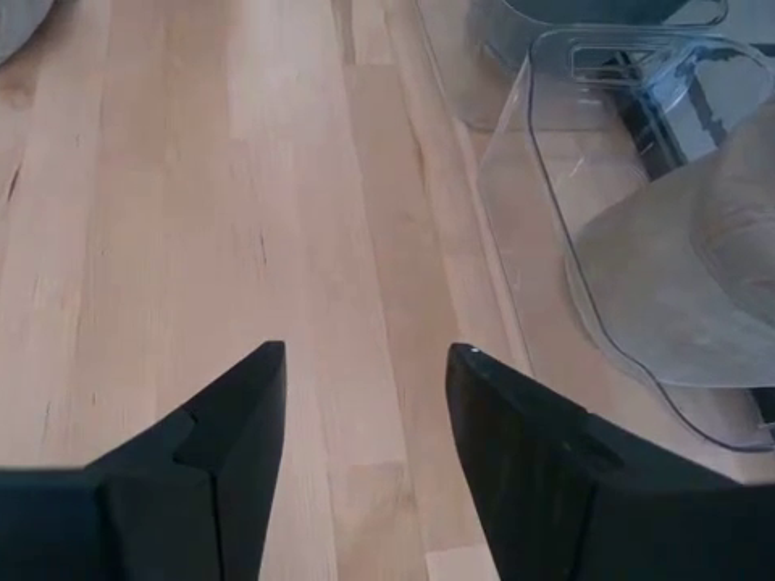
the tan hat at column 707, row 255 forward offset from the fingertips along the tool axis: 18.6cm.
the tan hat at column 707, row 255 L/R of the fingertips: Right.
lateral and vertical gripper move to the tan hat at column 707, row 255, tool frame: Right 21.0cm and down 3.0cm.
